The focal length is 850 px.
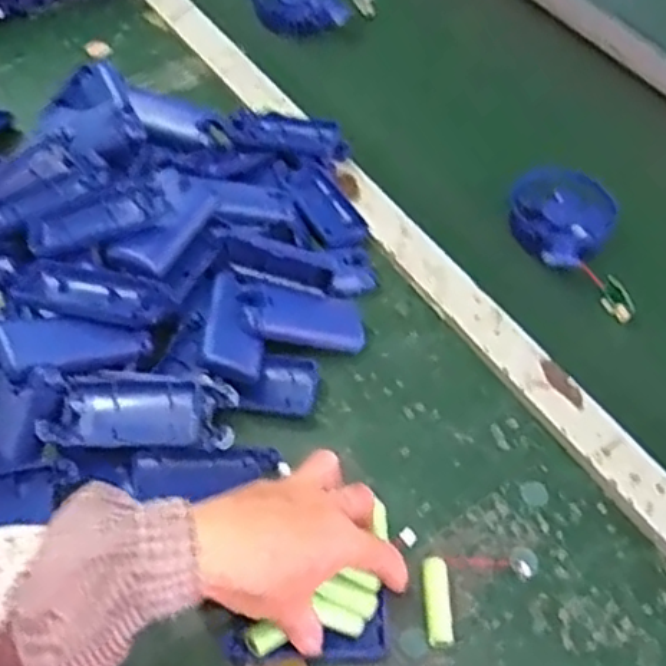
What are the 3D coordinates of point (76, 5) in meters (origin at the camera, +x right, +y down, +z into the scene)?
(-0.263, -0.338, 0.906)

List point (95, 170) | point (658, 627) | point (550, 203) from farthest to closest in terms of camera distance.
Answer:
1. point (550, 203)
2. point (95, 170)
3. point (658, 627)

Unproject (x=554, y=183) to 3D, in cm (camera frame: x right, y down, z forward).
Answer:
(19.2, -12.9, 72.7)

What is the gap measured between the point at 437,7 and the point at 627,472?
713 mm

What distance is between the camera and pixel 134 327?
1.853ft

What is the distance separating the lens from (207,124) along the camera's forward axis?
0.748 meters

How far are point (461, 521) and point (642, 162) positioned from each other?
61.1 centimetres

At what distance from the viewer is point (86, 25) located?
904 mm

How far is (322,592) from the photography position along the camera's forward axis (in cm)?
47.1

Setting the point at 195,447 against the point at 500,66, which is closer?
the point at 195,447

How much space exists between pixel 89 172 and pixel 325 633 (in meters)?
0.379

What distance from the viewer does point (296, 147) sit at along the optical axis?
2.426 feet

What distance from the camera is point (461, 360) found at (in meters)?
0.629

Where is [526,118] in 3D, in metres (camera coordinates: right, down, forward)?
(0.240, -0.266, 1.051)

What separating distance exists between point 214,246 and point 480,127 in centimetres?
57.0

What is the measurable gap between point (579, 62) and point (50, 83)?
58.2 centimetres

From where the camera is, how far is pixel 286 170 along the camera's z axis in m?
0.727

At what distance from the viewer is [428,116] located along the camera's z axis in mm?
1085

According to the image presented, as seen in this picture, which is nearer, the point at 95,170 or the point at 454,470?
the point at 454,470

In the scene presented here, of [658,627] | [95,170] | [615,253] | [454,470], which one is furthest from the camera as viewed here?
[615,253]

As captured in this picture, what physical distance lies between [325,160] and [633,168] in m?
0.444

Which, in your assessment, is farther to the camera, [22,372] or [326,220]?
[326,220]

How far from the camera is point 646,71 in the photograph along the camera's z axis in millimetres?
933
